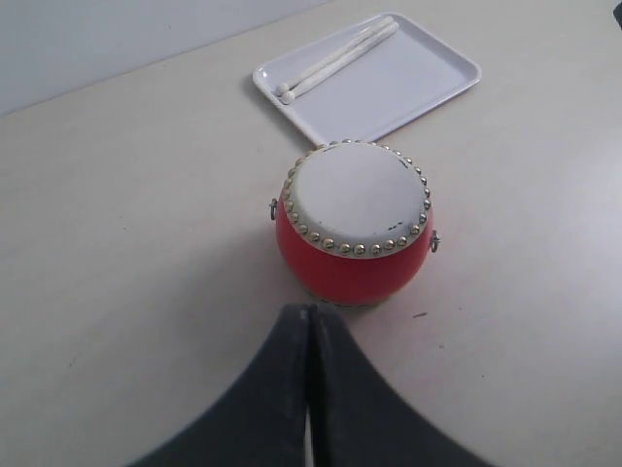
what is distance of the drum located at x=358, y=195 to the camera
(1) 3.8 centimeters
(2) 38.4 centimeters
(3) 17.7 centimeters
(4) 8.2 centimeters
2

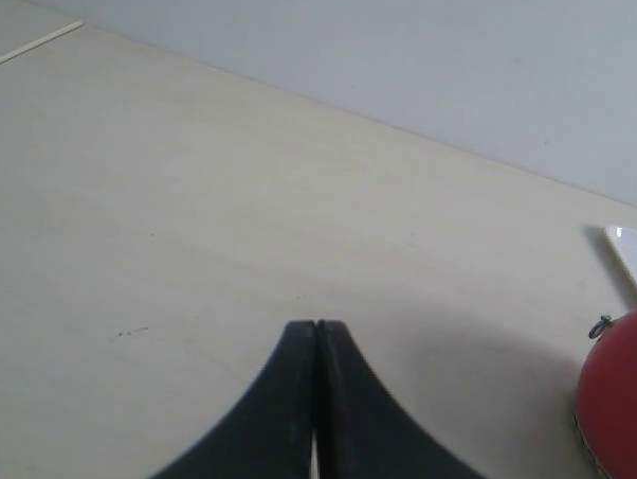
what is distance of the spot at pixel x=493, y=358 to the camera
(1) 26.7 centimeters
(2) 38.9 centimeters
2

